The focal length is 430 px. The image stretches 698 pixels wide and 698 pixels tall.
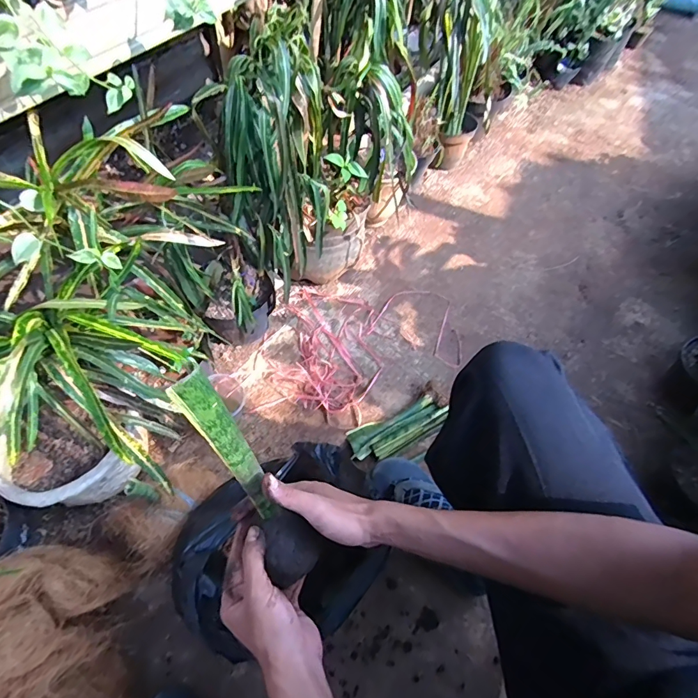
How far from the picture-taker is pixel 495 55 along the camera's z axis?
1.280m

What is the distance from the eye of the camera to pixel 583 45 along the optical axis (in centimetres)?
151.9

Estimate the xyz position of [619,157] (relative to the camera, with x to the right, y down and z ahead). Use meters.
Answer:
(0.865, -0.612, 1.370)

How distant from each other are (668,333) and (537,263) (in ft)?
1.123

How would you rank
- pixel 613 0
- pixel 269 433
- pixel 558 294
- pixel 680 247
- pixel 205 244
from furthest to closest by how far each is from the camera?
1. pixel 613 0
2. pixel 680 247
3. pixel 558 294
4. pixel 269 433
5. pixel 205 244

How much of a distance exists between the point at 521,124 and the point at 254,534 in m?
1.558

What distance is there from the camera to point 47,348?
0.545 m

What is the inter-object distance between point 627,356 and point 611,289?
0.699 ft

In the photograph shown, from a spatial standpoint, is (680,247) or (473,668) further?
(680,247)

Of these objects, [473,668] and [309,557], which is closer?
[309,557]

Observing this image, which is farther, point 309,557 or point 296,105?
point 296,105

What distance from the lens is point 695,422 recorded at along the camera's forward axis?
2.534ft

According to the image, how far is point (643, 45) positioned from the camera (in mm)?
1890

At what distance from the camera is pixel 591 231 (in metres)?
1.240

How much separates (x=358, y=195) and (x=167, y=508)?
2.278 ft

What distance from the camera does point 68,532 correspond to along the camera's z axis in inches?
28.14

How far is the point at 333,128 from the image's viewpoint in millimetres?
779

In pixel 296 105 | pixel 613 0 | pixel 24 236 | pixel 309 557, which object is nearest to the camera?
pixel 309 557

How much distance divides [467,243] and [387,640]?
0.920 meters

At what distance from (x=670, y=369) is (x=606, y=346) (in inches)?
5.27

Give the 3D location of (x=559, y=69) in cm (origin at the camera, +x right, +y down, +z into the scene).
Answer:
(75.3, -99.8, 153.3)

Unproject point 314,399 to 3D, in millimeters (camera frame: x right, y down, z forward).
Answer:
(-70, 103, 872)

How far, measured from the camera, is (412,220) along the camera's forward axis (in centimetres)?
118.5
